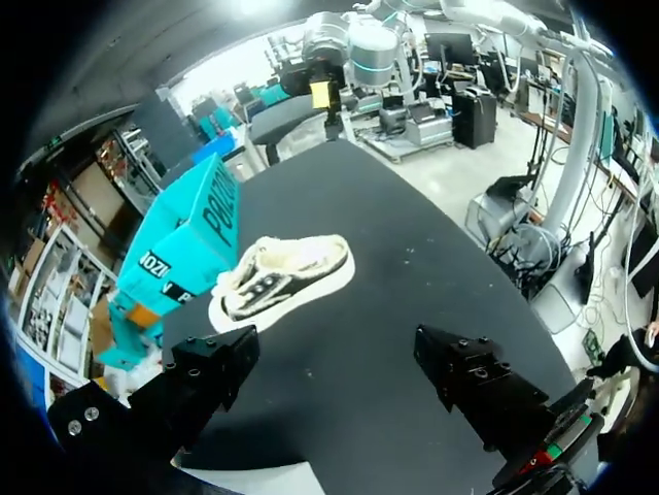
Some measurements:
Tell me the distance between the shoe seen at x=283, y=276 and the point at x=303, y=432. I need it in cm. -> about 21.2 cm
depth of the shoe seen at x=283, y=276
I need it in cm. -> about 26.5 cm
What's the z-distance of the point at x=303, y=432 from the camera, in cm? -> about 21.1 cm
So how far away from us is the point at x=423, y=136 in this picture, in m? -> about 1.642 m
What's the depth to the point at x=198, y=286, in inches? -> about 15.6 in
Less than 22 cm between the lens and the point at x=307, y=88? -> no
